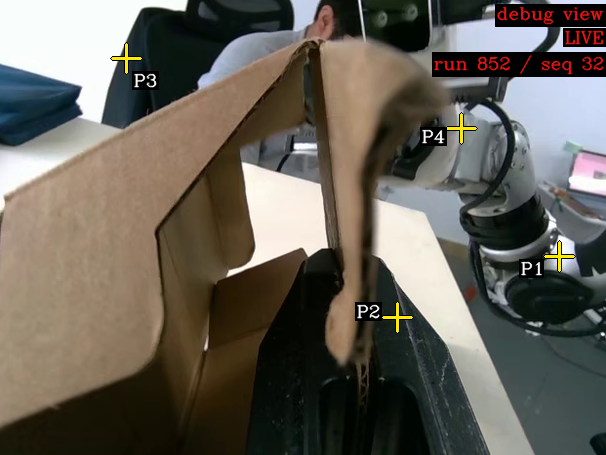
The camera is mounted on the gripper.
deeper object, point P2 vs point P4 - point P4
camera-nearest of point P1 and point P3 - point P1
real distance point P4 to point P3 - 913 mm
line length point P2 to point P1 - 313 mm
